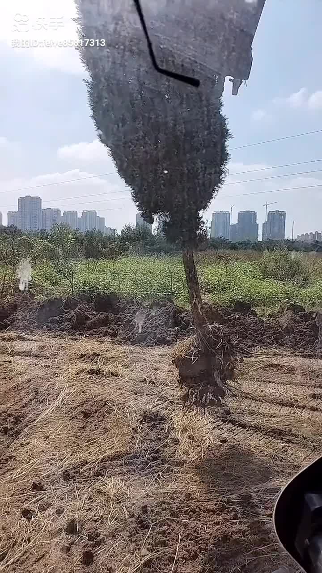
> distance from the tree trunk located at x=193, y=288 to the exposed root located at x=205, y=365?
approx. 0.60 meters
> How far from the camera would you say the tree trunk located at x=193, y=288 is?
approx. 4.26 meters
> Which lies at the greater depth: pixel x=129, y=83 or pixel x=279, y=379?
pixel x=279, y=379
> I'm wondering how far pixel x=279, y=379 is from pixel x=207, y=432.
approx. 0.70 meters
